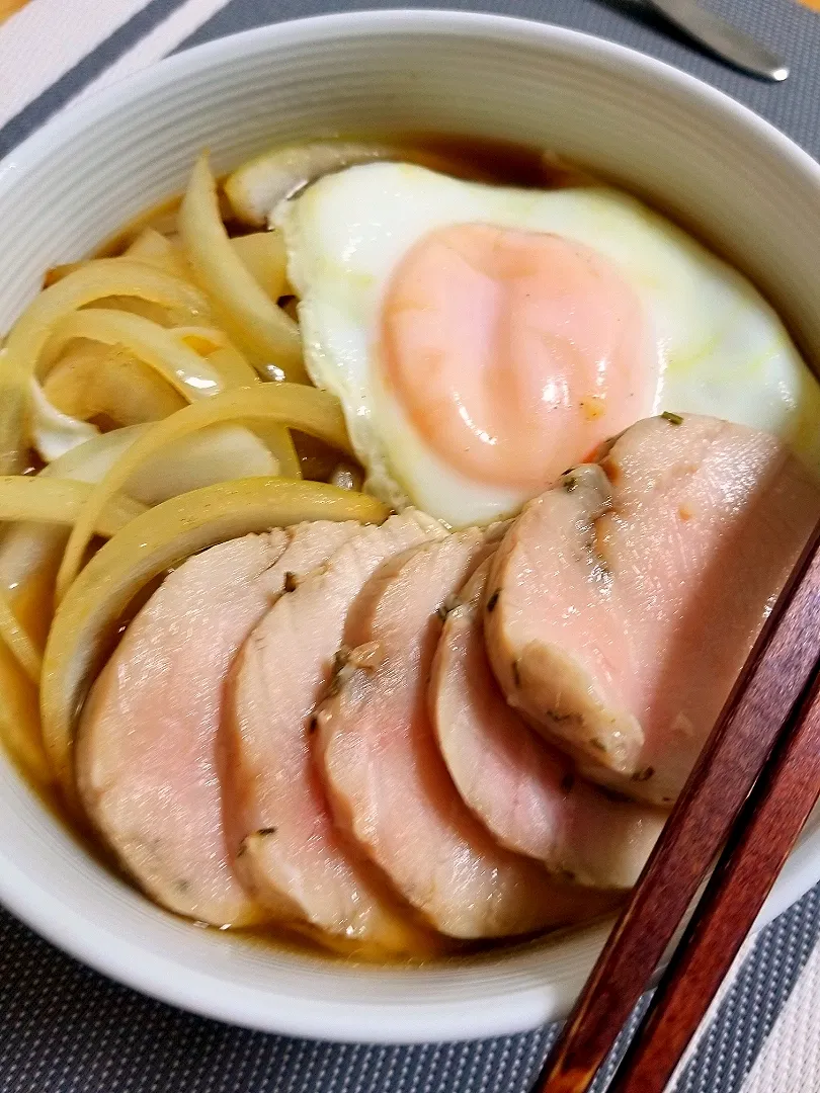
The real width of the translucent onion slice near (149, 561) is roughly 0.9 cm.
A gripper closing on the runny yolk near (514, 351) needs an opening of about 4.2 cm.
